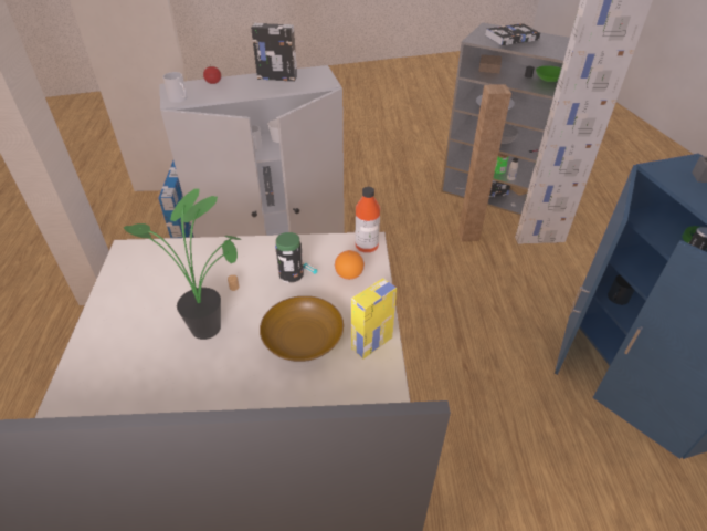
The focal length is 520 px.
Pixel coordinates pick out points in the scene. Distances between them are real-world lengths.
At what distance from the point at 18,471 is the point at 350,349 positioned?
0.620 meters

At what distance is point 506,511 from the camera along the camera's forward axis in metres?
1.789

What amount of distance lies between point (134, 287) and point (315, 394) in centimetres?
54.8

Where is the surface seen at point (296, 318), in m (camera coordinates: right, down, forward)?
(-0.129, 0.119, 1.183)

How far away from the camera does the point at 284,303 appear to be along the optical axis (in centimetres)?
117.9

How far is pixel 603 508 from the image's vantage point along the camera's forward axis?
1.799 meters

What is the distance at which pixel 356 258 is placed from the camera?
1.250 meters

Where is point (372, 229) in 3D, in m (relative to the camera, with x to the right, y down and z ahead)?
(0.049, -0.090, 1.311)

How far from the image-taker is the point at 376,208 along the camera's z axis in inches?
50.45

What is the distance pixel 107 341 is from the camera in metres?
1.143

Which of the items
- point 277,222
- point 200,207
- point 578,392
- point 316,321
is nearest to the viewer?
point 200,207

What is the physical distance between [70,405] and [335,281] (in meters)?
0.620

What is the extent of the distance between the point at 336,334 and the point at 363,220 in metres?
0.312

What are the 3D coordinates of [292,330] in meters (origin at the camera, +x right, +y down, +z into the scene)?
(-0.137, 0.144, 1.162)

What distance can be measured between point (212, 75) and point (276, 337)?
1.468m

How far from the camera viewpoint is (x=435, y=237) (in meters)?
2.875

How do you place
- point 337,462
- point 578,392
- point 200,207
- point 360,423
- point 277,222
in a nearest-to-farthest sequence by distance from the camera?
point 360,423, point 337,462, point 200,207, point 578,392, point 277,222

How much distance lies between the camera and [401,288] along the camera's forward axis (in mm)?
2583

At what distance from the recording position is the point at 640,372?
1884mm

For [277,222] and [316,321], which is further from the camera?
[277,222]

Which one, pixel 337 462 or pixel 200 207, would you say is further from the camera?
pixel 200 207

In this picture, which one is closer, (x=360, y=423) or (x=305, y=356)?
(x=360, y=423)

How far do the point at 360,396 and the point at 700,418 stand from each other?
4.634ft
